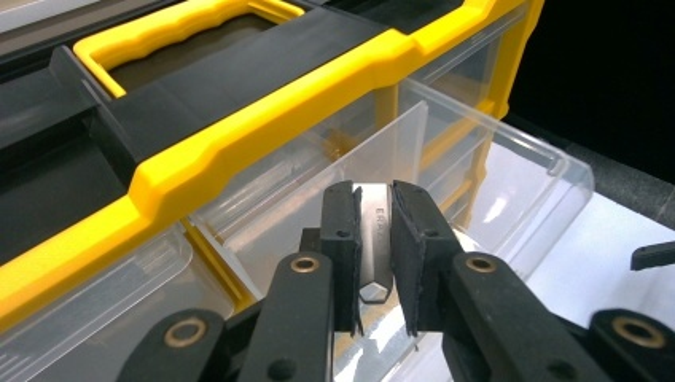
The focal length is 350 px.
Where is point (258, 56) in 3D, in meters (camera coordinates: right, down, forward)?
(-0.037, -0.062, 0.160)

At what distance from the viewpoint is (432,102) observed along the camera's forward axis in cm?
16.5

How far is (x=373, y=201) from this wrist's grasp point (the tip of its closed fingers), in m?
0.014

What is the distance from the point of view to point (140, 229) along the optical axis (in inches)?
4.39

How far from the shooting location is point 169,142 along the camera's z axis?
0.124 m

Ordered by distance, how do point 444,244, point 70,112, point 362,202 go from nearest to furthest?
point 444,244
point 362,202
point 70,112

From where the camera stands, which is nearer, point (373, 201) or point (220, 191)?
point (373, 201)

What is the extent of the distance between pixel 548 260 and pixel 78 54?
1.578 feet

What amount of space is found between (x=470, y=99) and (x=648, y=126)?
1116mm

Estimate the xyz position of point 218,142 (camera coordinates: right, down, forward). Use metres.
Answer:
(-0.042, -0.017, 0.121)

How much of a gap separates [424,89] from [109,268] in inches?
5.78

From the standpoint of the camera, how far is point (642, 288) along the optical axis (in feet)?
1.253

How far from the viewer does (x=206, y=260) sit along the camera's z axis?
0.151m

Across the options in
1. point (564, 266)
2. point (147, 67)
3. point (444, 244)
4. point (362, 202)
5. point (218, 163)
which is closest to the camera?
point (444, 244)

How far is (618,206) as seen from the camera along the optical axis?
45.3cm

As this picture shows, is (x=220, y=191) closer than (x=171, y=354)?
No

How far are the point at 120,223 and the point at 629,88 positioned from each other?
50.64 inches

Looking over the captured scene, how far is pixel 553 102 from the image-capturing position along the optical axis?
1164 mm

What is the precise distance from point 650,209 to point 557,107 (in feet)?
1.432

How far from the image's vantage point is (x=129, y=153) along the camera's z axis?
4.76 inches

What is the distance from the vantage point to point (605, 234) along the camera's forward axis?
428 millimetres

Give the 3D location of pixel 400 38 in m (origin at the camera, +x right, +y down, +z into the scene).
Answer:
(0.029, -0.070, 0.157)

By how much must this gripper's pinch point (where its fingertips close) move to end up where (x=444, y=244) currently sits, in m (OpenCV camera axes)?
(0.014, 0.004, -0.038)

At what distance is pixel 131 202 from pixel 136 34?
134 millimetres

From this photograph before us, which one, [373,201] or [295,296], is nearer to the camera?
[295,296]

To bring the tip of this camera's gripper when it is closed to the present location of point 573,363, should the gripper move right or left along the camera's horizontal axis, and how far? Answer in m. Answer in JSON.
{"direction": "right", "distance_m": 0.023}

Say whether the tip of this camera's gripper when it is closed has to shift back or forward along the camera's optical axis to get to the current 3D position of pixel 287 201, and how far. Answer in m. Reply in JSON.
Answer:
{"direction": "forward", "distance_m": 0.022}
